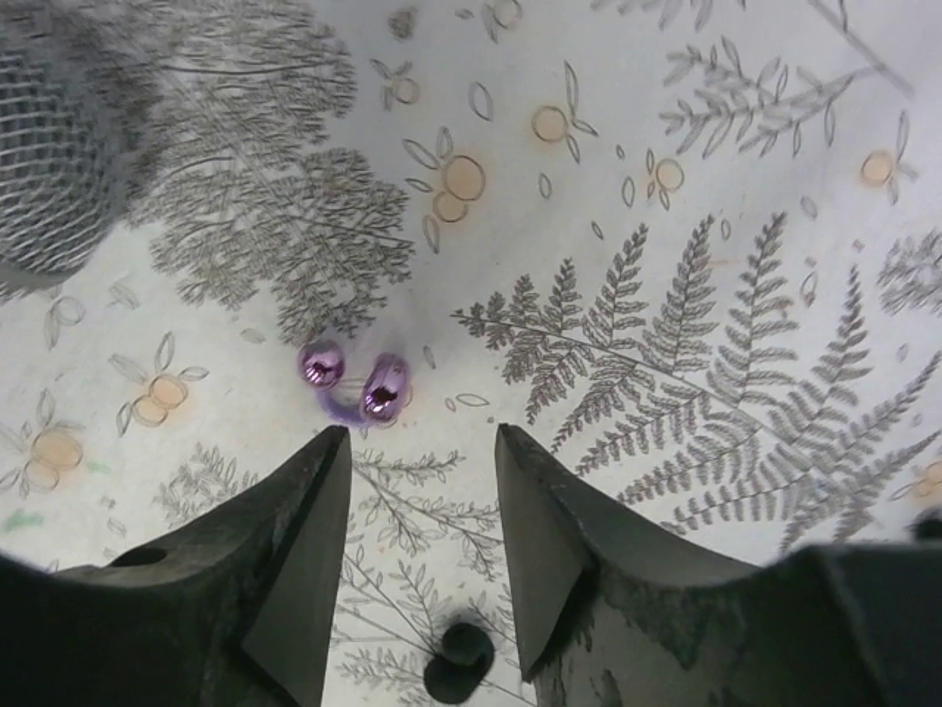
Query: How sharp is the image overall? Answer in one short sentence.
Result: The image is fairly soft, with more blur towards the edges.
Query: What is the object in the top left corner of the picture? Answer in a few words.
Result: A rounded grey mesh object
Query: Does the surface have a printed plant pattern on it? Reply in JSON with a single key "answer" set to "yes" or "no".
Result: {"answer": "yes"}
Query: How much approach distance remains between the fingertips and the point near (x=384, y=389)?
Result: 0.016 meters.
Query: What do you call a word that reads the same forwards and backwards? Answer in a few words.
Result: A palindrome
